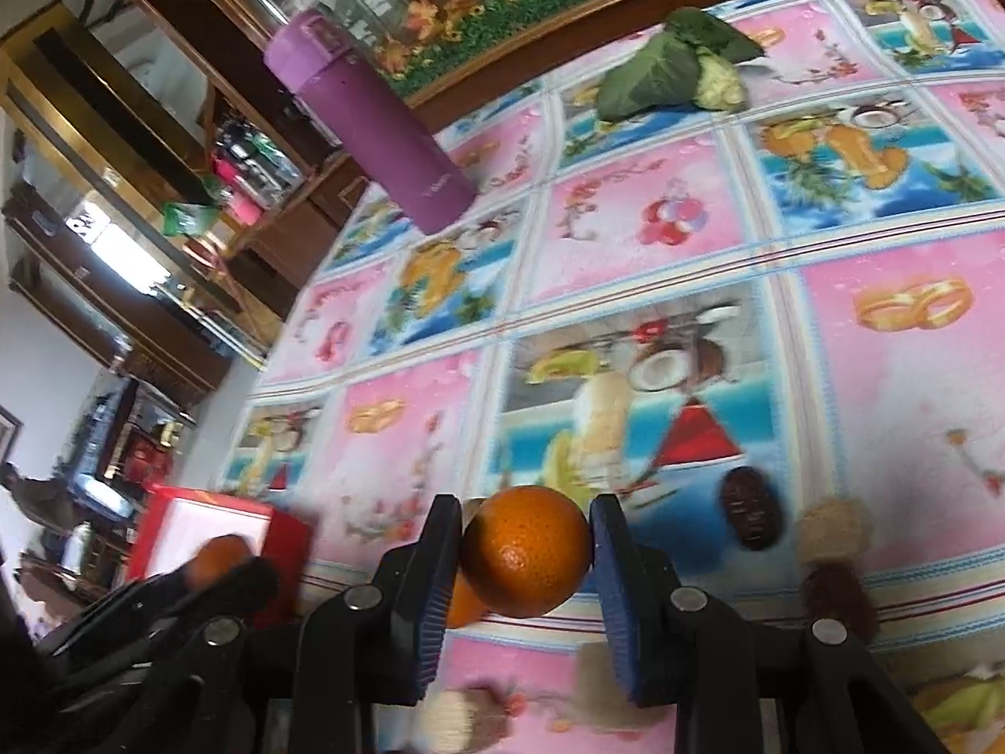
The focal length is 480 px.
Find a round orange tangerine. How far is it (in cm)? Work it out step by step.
Pixel: (525, 555)
Edges: (471, 522), (582, 580)
Span in pixels = √((582 − 471)² + (580 − 522)²) = 125 px
True span ≈ 3.1 cm
Depth = focal length × true span ÷ span in pixels = 480 × 3.1 ÷ 125 = 11.9 cm
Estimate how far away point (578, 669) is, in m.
0.126
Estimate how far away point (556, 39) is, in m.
0.920
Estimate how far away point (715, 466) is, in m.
0.156
